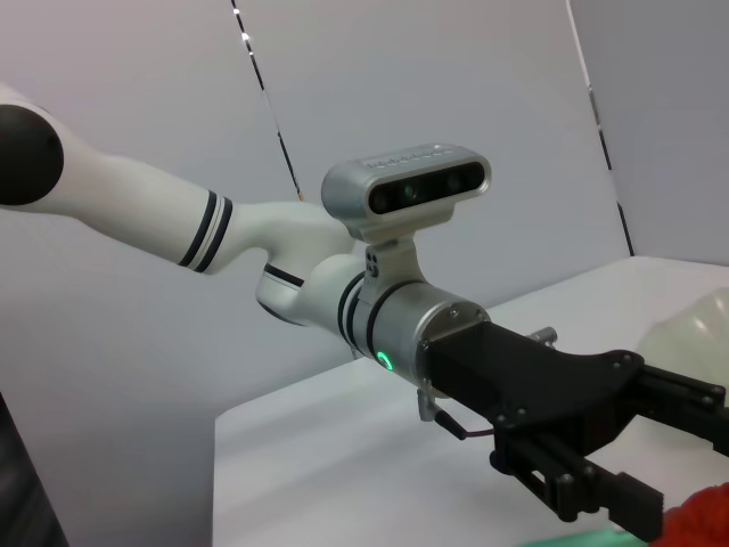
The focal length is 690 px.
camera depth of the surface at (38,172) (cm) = 41.1
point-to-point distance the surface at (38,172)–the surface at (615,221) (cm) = 74.6
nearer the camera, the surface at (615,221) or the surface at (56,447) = surface at (56,447)
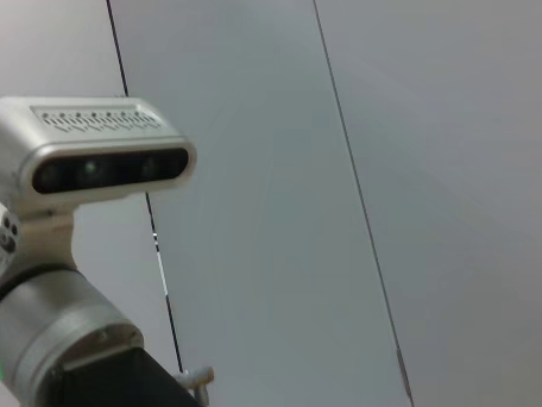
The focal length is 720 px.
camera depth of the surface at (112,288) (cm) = 99.7
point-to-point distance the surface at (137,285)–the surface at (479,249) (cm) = 54.1
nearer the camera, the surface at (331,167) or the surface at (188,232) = surface at (331,167)
